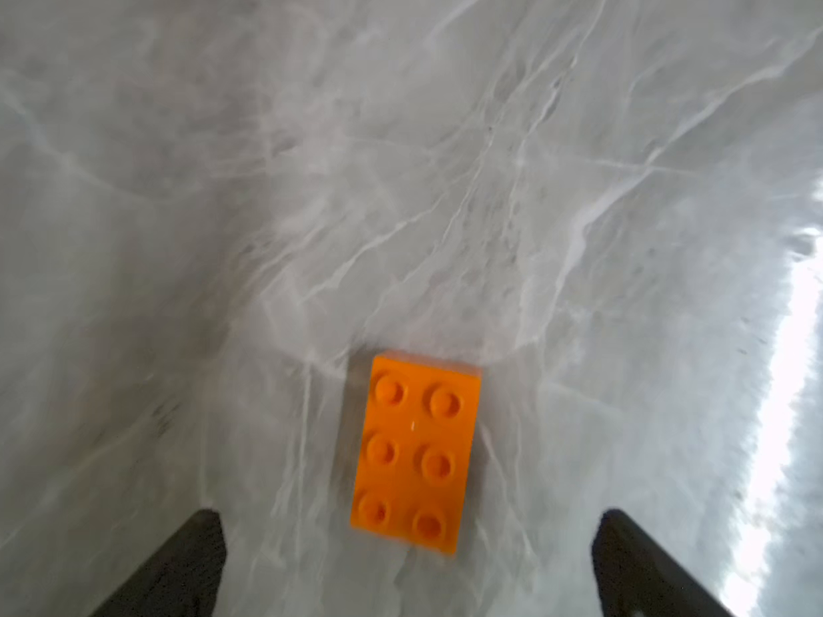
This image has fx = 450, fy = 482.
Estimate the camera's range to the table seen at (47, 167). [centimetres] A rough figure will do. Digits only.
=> 18
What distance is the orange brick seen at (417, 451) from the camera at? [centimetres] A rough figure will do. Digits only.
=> 13
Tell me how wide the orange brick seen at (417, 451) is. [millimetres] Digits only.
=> 32
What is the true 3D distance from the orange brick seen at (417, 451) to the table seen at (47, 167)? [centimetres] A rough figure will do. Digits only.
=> 18
